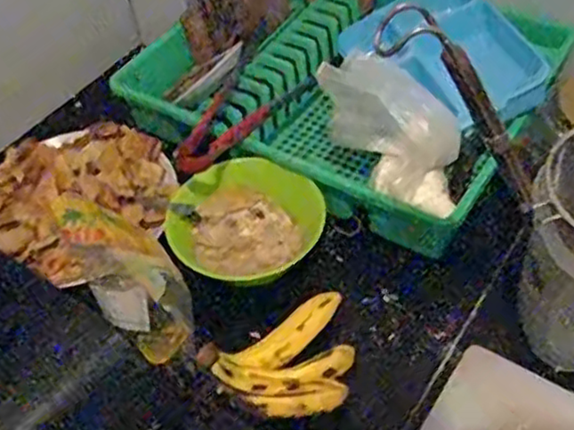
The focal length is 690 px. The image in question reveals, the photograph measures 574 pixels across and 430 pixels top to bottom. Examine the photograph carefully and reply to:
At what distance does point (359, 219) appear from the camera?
2.328 feet

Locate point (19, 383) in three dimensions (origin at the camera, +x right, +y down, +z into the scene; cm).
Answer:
(-20.8, 13.1, 54.2)

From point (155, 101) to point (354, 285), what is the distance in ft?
0.980

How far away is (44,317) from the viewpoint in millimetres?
590

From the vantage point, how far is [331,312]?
0.635m

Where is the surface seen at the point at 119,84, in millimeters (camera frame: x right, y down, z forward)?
(-188, -147, 782)

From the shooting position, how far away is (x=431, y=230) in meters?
0.659

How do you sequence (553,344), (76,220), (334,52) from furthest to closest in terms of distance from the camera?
(334,52)
(553,344)
(76,220)

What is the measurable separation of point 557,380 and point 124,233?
40.1 cm

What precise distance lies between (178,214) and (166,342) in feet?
0.472

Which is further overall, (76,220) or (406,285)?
(406,285)

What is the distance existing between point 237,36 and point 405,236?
383 millimetres

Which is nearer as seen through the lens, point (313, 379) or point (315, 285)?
point (313, 379)

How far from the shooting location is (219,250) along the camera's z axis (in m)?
0.680

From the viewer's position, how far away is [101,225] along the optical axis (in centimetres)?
55.4

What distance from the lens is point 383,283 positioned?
0.688 m

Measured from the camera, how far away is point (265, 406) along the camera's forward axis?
1.844 feet

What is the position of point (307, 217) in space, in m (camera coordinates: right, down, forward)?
(0.021, 0.003, 0.694)

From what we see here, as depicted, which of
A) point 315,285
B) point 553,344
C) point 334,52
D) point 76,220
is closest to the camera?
point 76,220

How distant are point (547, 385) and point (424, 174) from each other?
220 millimetres

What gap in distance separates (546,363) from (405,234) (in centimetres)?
17.4

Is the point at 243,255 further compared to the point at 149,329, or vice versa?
the point at 243,255

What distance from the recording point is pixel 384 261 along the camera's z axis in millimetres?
693
